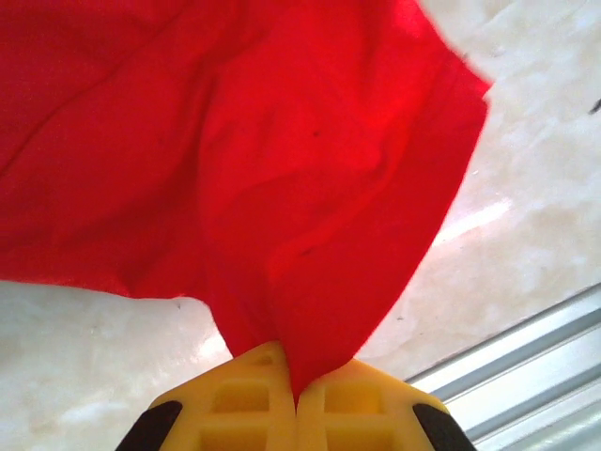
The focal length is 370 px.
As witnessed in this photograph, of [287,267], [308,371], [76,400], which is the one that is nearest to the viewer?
[308,371]

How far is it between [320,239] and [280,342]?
61mm

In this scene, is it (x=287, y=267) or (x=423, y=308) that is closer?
(x=287, y=267)

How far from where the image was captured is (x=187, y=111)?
0.460 feet

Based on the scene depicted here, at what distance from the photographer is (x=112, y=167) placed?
14.0cm

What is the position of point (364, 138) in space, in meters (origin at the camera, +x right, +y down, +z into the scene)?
(0.029, -0.036, 0.150)

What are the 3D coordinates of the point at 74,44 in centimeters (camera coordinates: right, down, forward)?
(-8.0, -6.7, 13.3)

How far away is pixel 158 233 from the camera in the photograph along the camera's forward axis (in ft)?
0.485

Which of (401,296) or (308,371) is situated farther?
(401,296)

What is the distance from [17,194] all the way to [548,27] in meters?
0.227

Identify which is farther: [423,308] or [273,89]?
[423,308]

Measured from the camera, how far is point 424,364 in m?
0.177

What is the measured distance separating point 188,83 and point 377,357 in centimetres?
14.5

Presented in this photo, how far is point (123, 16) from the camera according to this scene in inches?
5.28

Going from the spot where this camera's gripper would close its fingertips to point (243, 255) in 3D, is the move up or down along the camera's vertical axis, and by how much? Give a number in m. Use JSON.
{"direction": "up", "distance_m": 0.024}

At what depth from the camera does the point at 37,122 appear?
0.449ft

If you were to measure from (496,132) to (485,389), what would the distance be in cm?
12.5

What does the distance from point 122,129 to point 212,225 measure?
49mm

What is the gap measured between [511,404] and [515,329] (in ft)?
0.135

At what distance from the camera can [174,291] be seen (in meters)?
0.152

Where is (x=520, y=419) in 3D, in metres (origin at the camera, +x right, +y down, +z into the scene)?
(0.117, 0.099, 0.189)

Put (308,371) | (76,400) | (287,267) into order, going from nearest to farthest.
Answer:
(308,371) → (287,267) → (76,400)

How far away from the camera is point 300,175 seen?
14.7 centimetres

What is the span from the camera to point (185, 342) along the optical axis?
16.3 cm

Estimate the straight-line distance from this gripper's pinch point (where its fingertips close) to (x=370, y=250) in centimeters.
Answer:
6.8

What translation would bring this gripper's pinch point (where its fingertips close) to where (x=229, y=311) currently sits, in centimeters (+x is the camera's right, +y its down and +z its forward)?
(-2.7, -0.1, 5.4)

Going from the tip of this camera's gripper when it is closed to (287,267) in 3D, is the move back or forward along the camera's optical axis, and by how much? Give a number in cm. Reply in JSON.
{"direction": "forward", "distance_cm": 4.6}
